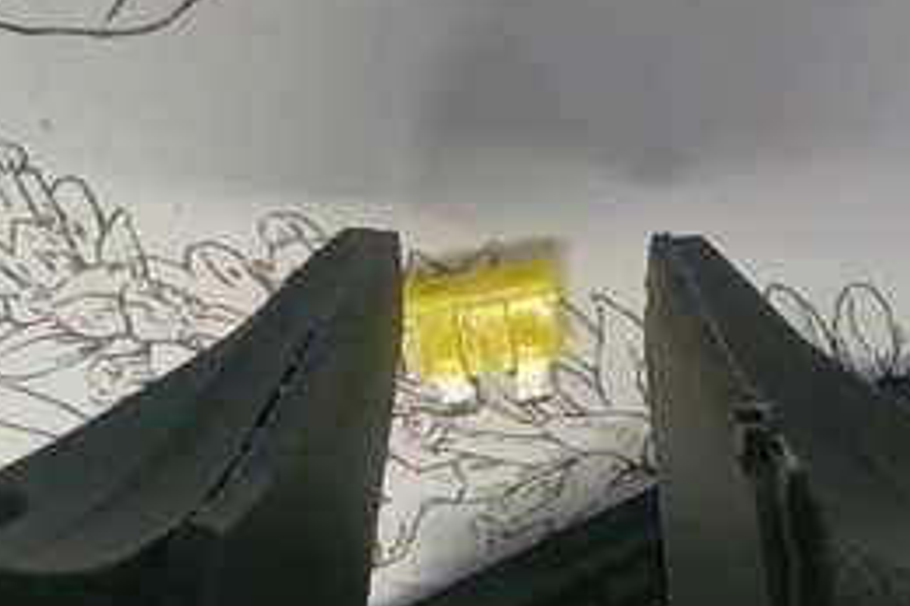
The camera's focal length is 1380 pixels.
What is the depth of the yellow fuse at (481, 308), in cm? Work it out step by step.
Physical span ≈ 1.6 cm
Edges: (477, 252), (488, 381)
Span in the image = sqrt((488 - 477)^2 + (381 - 252)^2) = 129 px
Depth = focal length * physical span / span in the image = 1380 * 1.6 / 129 = 17.1 cm
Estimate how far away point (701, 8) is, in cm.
15.9
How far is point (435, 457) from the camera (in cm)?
17.4
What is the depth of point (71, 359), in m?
0.165
